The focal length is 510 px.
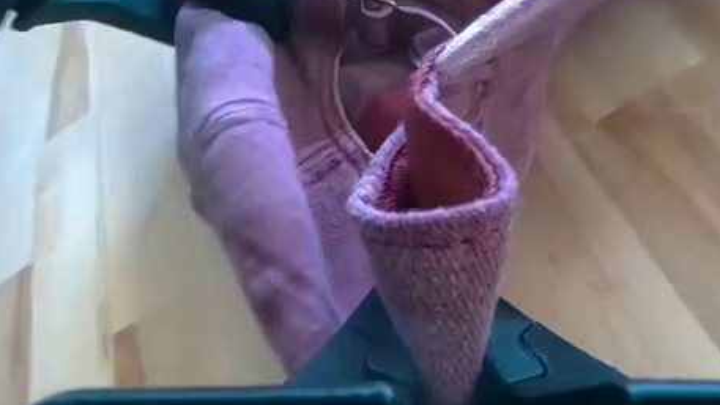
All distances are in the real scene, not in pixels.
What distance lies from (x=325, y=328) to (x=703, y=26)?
136 mm

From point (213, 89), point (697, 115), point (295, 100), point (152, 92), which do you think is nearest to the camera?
point (697, 115)

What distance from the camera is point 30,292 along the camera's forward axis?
231mm

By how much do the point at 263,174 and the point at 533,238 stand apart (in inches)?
3.02

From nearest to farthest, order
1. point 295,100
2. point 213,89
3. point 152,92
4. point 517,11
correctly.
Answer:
point 517,11, point 213,89, point 295,100, point 152,92

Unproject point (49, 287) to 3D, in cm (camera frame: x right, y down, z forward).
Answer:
(-13.4, 3.7, 22.7)

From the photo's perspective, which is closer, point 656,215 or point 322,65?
point 656,215

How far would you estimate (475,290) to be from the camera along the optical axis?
0.067 metres

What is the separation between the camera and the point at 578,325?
0.128 metres

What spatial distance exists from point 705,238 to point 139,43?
0.268 meters

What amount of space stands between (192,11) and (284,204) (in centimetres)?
8.6

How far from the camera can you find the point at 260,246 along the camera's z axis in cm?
13.5

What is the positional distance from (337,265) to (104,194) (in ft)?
0.469

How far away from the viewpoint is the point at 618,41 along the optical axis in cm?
15.1

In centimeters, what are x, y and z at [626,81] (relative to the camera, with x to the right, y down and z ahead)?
(7.8, -3.6, 14.6)

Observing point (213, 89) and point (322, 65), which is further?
point (322, 65)

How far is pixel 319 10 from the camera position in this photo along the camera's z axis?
17.8 centimetres

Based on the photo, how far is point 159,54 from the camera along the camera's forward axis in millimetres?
259

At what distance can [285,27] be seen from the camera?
0.609ft

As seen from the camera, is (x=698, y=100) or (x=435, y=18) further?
(x=435, y=18)

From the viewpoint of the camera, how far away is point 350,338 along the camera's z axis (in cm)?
6.9

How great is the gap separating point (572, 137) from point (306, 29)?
9.9 cm

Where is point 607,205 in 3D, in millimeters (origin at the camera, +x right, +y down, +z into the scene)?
(67, 1, 135)
